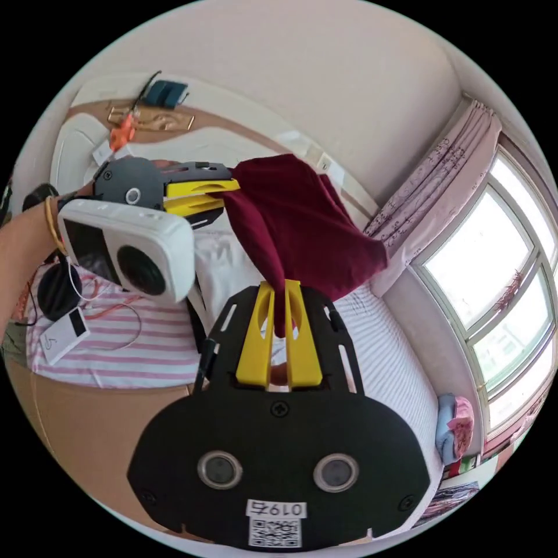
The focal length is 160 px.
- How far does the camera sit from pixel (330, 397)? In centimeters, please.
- 4.8 cm
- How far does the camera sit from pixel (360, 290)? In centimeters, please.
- 129.3 cm
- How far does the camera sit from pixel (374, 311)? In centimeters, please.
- 121.0 cm
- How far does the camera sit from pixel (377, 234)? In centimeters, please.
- 135.4 cm
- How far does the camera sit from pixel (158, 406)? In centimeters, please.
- 27.6 cm
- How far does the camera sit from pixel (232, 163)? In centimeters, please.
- 52.1 cm
